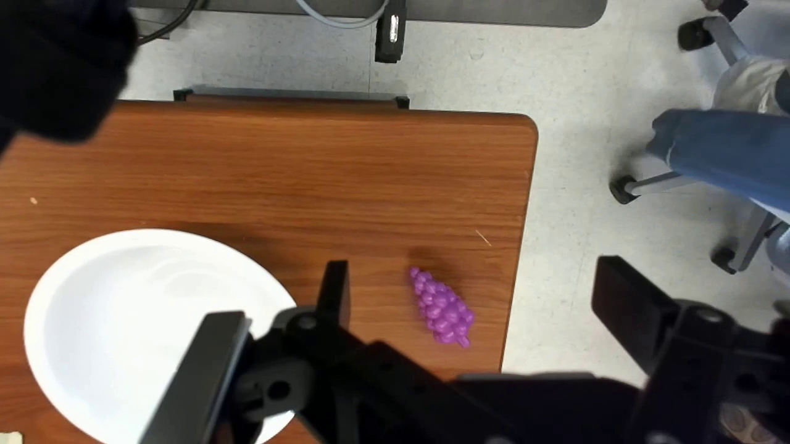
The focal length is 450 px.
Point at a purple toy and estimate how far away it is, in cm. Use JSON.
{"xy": [445, 312], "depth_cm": 38.6}
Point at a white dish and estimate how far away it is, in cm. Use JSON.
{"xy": [124, 296], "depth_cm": 38.4}
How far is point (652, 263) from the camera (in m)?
1.327
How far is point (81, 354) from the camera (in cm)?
36.0
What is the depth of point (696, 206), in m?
1.262
